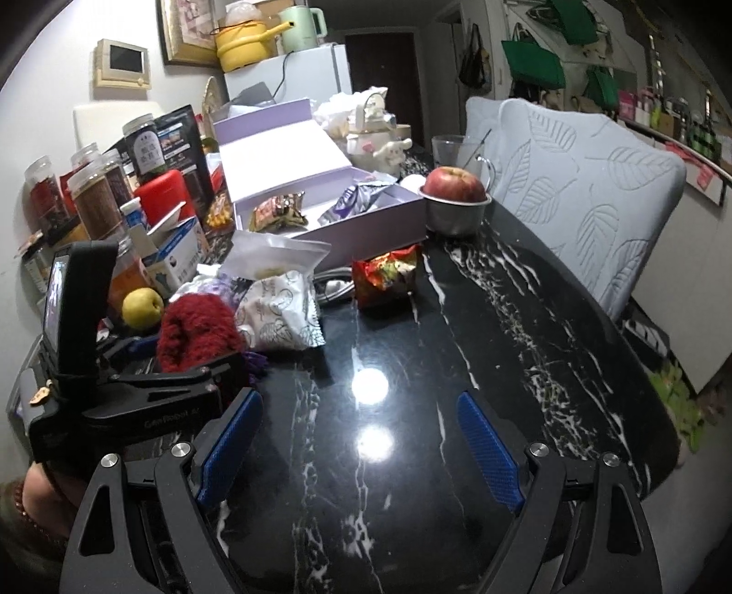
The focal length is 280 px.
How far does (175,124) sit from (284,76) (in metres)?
0.72

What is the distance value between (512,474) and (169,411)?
148mm

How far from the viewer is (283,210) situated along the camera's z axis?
38.8cm

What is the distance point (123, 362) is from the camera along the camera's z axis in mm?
156

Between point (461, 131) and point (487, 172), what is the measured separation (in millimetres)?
2793

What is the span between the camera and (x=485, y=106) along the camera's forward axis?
0.75m

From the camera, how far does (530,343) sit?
210mm

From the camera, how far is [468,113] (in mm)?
829

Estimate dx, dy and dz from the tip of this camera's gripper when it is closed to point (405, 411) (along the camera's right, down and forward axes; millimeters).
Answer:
(30, 32, 56)

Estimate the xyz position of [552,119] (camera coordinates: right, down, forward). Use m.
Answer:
(0.398, -0.399, 0.377)

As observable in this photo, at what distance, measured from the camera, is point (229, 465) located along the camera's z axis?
79 mm

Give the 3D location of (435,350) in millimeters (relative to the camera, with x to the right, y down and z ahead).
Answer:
(61, 31, 220)

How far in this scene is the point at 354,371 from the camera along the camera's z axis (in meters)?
0.22

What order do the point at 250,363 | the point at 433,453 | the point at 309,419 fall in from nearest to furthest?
the point at 433,453
the point at 309,419
the point at 250,363

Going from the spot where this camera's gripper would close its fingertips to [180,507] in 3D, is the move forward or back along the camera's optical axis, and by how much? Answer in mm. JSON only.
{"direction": "back", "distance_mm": 82}

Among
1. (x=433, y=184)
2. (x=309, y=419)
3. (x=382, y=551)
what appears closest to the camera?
(x=382, y=551)

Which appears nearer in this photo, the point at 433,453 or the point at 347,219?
the point at 433,453

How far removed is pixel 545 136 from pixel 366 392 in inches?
23.28

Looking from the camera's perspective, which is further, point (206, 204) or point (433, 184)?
point (206, 204)

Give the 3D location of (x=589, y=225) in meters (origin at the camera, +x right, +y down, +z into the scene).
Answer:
(0.388, -0.146, 0.344)

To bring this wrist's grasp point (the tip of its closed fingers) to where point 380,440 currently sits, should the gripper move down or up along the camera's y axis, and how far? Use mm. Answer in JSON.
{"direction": "down", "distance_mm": 48}

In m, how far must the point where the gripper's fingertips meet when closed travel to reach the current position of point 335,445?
0.07

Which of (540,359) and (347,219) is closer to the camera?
(540,359)

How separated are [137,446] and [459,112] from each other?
347.5 cm

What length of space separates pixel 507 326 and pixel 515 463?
7.29 inches

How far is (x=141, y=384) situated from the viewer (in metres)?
0.12

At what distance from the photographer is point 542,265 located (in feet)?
0.94
